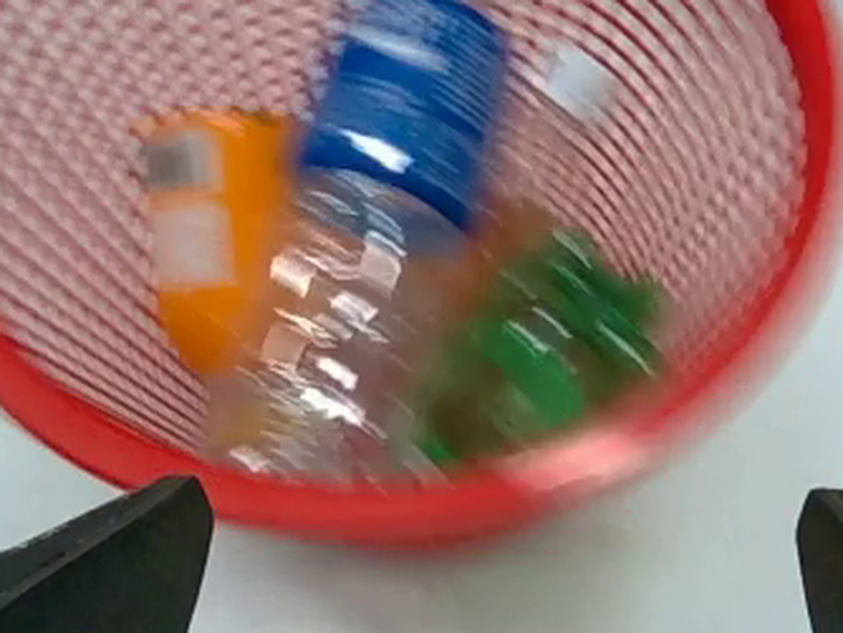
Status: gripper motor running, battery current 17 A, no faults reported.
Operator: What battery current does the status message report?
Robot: 17 A
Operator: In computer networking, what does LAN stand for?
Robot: Local area network
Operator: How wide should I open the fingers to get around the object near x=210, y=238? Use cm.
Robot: 4.1
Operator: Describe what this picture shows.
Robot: A blurry view into a red mesh basket on a pale surface, holding a clear plastic bottle with a blue label, an orange item and a shiny green item, with dark gripper fingers at the bottom corners.
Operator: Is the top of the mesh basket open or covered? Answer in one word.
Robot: Open
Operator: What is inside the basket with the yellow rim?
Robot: The basket's rim is red, not yellow.
